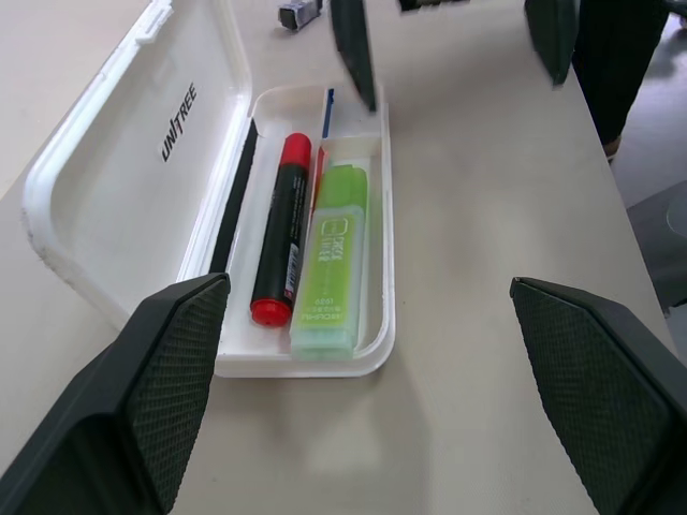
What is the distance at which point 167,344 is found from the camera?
0.223 ft

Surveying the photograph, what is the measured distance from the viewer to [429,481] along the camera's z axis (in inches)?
5.72

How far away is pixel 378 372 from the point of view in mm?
174

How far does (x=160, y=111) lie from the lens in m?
0.180

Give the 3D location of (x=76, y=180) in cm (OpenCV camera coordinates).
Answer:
(-7.9, -2.4, 12.5)

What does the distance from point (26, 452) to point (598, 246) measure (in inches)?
8.30

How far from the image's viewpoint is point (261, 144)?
10.65 inches

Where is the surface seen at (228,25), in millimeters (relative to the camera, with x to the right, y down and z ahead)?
(-66, -135, 242)

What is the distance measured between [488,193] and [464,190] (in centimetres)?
1.3

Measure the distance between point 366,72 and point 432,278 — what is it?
9.4 centimetres

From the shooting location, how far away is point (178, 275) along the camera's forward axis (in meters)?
0.185

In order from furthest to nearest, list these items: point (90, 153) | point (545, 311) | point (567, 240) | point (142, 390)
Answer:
point (567, 240) > point (90, 153) > point (545, 311) > point (142, 390)

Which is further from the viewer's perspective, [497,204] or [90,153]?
[497,204]

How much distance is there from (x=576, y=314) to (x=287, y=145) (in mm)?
201

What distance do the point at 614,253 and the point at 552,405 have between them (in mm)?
134

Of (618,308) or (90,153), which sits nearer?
(618,308)

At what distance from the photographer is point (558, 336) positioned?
82 millimetres

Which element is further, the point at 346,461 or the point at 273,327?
the point at 273,327

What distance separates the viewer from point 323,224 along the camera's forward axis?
204 millimetres

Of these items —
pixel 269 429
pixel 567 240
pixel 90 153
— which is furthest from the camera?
pixel 567 240

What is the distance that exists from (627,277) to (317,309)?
13.2 centimetres

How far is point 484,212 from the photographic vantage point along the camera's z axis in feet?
0.706

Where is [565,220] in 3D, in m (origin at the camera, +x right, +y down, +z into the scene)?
(0.107, -0.019, 0.204)
